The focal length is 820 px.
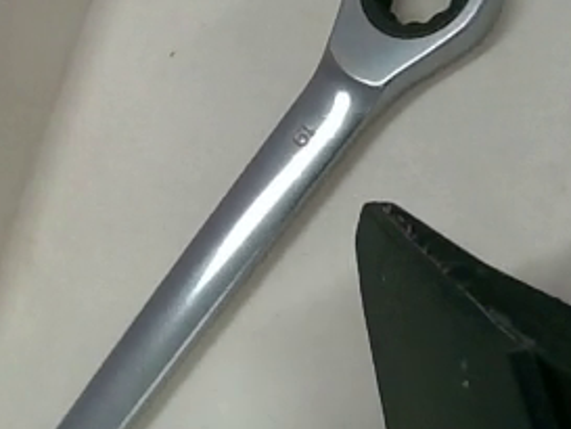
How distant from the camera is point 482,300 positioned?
10.0 centimetres

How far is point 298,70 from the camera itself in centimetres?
21.2

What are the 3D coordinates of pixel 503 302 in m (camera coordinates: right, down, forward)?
(0.025, 0.010, 0.100)

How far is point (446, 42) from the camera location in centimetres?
18.7

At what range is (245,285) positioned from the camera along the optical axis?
21.4cm

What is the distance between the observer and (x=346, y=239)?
20.1 centimetres

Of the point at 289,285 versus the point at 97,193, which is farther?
the point at 97,193

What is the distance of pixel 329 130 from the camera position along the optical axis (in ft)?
0.661

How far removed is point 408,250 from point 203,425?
0.115 m

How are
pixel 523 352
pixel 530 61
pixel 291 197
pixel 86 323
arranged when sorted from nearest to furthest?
pixel 523 352, pixel 530 61, pixel 291 197, pixel 86 323

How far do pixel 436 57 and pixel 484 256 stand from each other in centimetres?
4.6

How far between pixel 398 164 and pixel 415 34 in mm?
30

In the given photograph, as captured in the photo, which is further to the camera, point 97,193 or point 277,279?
point 97,193

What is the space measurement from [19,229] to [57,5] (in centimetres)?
7.2

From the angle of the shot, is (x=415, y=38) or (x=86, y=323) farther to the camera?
(x=86, y=323)

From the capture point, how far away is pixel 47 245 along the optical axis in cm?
25.2

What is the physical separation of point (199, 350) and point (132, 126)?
69 mm

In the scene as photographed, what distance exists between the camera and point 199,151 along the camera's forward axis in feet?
0.740

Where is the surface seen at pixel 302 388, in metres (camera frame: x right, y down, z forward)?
(0.003, 0.041, 0.203)

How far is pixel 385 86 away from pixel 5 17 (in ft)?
0.384

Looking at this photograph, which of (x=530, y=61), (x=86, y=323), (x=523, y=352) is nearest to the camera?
(x=523, y=352)

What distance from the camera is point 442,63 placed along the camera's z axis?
19.2 cm

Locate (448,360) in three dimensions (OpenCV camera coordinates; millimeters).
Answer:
(19, 17, 102)
